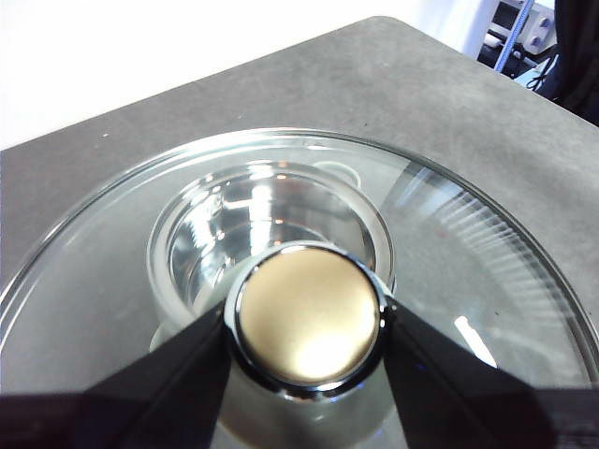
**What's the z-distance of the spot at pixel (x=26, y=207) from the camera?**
587 mm.

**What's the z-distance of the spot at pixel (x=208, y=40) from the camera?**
780 mm.

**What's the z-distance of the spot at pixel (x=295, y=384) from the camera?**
97 mm.

